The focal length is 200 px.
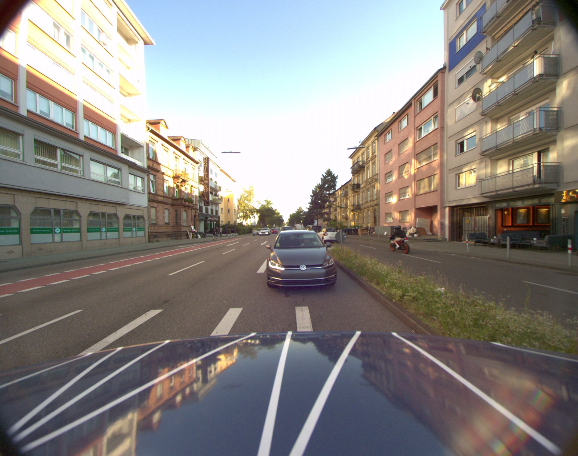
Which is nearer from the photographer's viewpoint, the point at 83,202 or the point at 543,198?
the point at 543,198

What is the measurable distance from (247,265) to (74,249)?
14909mm

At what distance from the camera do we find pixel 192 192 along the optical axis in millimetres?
33262

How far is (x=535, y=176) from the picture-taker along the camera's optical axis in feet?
39.6

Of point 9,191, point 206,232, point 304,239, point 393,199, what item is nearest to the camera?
point 304,239

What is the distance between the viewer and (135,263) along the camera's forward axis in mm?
10866

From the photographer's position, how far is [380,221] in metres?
31.3

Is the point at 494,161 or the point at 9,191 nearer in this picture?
the point at 9,191

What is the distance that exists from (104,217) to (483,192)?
29.5 meters

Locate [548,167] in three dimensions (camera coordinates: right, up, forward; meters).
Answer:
(13.40, 3.23, 10.55)

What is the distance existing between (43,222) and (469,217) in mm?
31198

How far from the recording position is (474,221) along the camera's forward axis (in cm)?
1629

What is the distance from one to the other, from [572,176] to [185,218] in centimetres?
3490

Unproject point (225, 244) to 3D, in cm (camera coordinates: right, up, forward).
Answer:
(-679, -154, 2141)

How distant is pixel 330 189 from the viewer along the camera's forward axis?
160 feet

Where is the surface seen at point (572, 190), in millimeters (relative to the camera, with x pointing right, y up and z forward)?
(13997, 1968, 10070)

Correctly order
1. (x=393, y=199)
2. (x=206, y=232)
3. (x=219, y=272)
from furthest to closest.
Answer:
(x=206, y=232), (x=393, y=199), (x=219, y=272)

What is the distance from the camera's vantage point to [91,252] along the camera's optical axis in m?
15.1

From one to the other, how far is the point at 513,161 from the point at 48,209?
30551 millimetres

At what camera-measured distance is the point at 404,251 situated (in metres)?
11.6

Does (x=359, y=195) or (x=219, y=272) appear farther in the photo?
(x=359, y=195)

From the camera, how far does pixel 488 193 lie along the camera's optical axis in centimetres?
1354

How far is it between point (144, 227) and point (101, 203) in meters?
5.48
